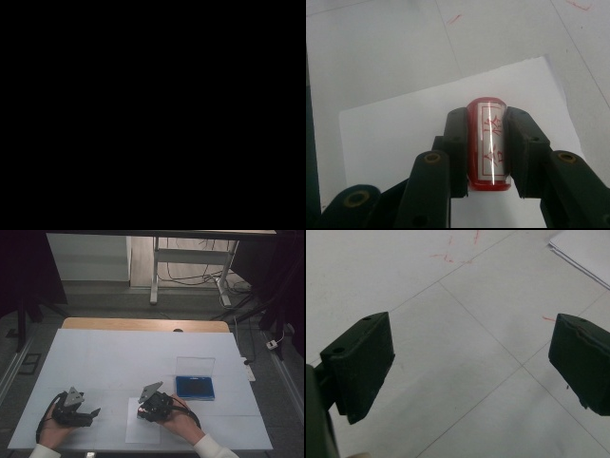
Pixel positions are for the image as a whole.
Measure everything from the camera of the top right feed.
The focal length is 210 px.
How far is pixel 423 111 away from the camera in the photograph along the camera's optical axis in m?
0.142

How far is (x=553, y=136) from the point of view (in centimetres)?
13.3

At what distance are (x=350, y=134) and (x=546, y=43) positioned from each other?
0.157 meters

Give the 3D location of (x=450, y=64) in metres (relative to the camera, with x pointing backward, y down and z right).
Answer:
(-0.155, -0.037, -0.005)

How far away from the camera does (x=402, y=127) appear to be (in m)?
0.140

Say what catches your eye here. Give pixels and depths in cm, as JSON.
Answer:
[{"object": "red stamp", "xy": [490, 142], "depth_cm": 8.9}]

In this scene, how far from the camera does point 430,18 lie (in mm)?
168

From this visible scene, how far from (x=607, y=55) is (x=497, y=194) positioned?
0.434 ft

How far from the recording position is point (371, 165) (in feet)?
0.438

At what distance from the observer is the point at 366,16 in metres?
0.171

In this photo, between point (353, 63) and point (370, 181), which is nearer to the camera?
point (370, 181)

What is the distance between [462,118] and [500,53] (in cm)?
8.3

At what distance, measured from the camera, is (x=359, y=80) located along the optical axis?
0.504 feet

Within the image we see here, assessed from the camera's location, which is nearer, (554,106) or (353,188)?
(353,188)

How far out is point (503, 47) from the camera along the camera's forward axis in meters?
0.157

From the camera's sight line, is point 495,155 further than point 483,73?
No

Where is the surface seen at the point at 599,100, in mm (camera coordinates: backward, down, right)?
(-140, -10, 100)

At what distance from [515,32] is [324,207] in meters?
0.178
